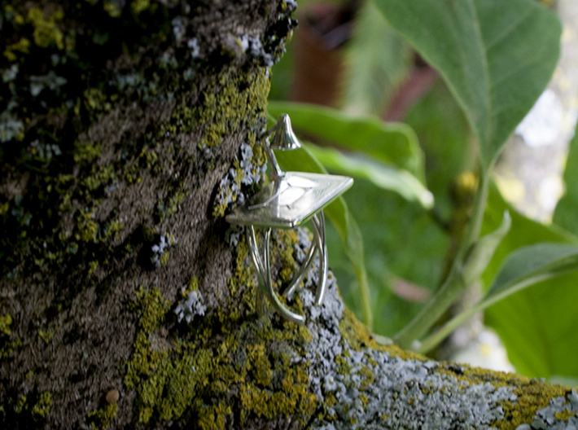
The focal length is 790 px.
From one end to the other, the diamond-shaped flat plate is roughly 1 inch.
